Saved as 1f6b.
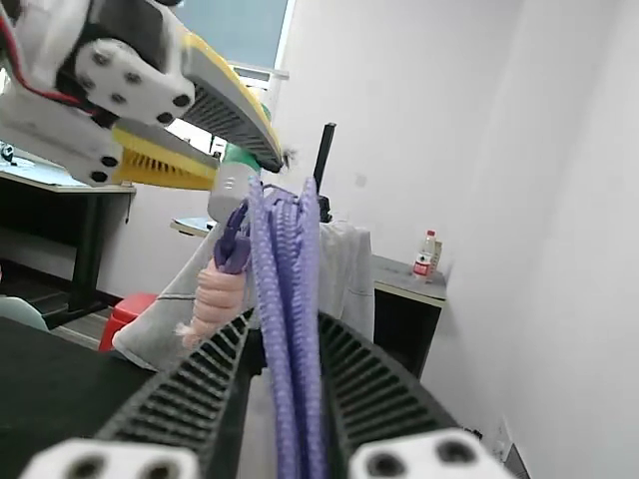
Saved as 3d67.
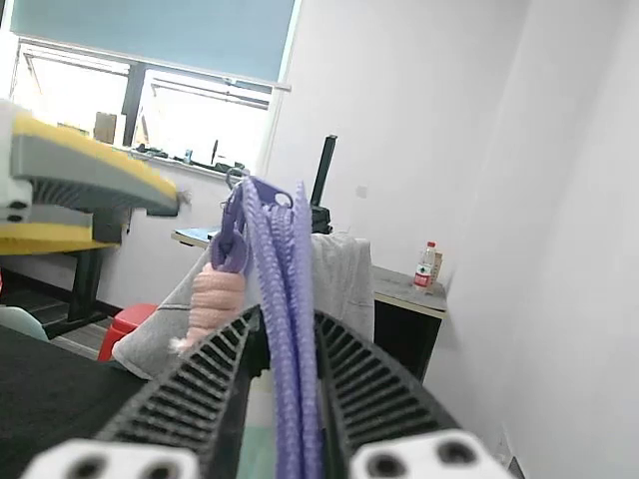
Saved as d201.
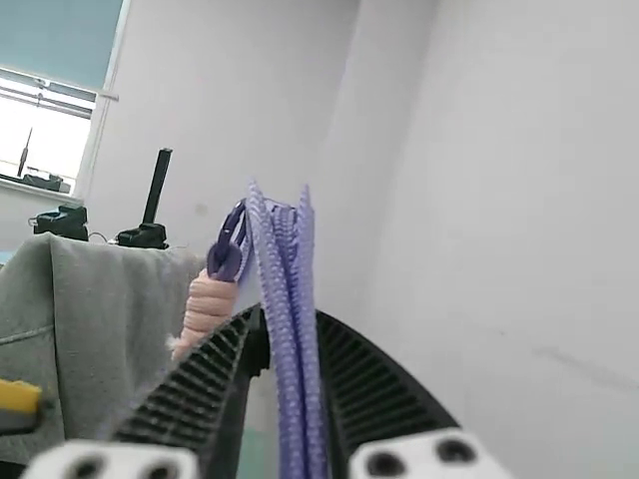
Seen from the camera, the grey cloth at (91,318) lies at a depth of 0.52 m.
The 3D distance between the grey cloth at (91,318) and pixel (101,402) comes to 0.10 m.
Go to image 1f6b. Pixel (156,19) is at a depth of 0.16 m.
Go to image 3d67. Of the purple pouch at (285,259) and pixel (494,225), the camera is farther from pixel (494,225).
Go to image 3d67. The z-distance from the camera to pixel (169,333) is 0.62 m.
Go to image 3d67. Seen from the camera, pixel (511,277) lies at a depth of 1.46 m.
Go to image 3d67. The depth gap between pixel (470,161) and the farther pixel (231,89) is 0.45 m.
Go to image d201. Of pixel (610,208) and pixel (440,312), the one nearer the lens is pixel (610,208).
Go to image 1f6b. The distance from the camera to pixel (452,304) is 1.66 m.
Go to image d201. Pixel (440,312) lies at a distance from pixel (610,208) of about 0.44 m.
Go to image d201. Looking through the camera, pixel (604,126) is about 0.65 m away.
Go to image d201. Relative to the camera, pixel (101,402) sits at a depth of 0.54 m.
